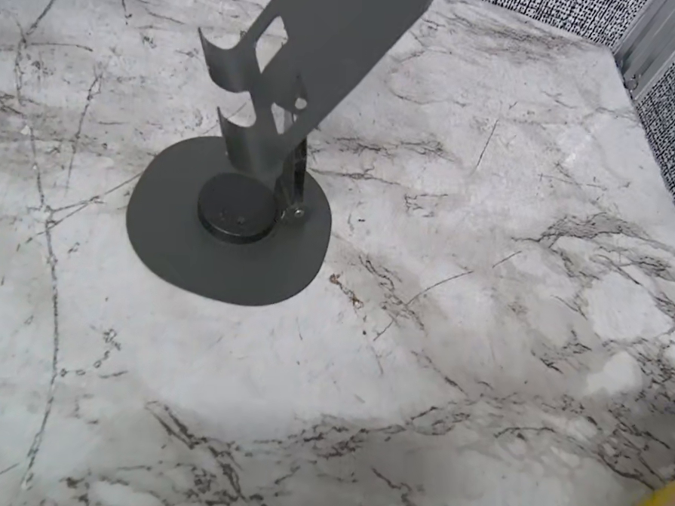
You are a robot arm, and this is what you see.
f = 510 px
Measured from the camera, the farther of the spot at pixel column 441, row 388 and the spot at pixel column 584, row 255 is the spot at pixel column 584, row 255.
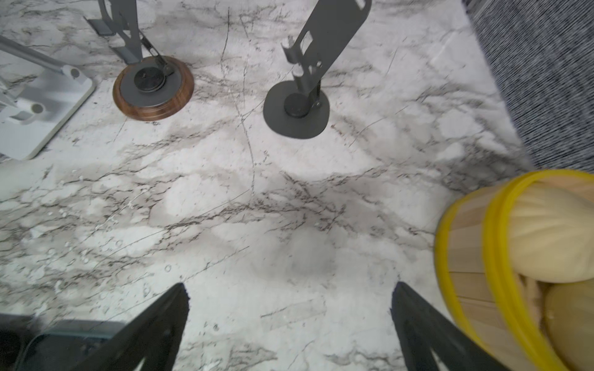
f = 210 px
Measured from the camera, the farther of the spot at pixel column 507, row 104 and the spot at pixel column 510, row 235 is the spot at pixel column 507, row 104.
